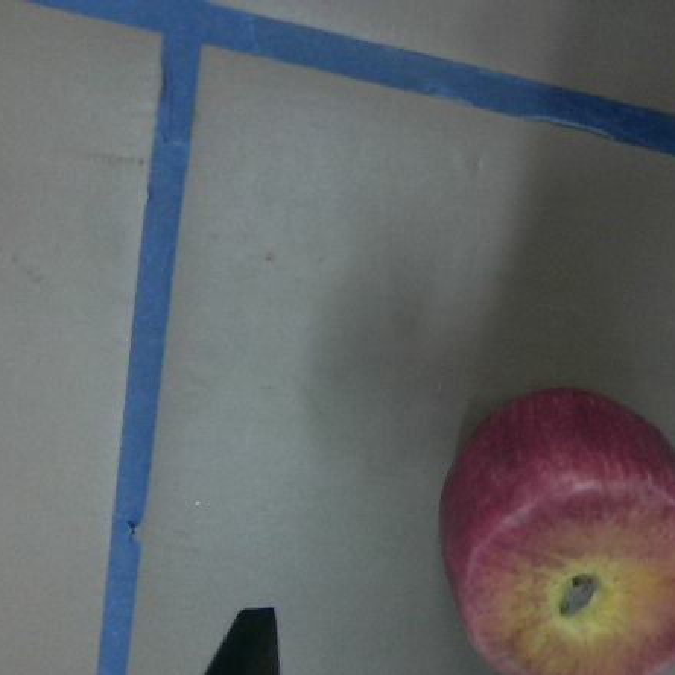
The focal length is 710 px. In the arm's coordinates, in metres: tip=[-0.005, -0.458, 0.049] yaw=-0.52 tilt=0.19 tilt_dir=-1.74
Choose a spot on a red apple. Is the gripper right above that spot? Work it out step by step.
Red apple: at (583, 554)
Going straight down, the gripper lands at: (481, 592)
Offset right in the picture ≈ 0.025 m
Offset up in the picture ≈ 0.009 m
Picture right, in the arm's axes = (cos(yaw), sin(yaw)) = (cos(-0.52), sin(-0.52)) = (0.868, -0.497)
Picture up, in the arm's axes = (-sin(yaw), cos(yaw)) = (0.497, 0.868)
Move = offset right × picture right + offset up × picture up = 0.025 × (0.868, -0.497) + 0.009 × (0.497, 0.868) = (0.026, -0.005) m
Goal = tip + move = (-0.005, -0.458) + (0.026, -0.005) = (0.021, -0.463) m
Length of the move = √(0.026² + (-0.005)²) = 0.026 m
Lined up (within 0.02 m)? 0.026 ≥ 0.02, so no
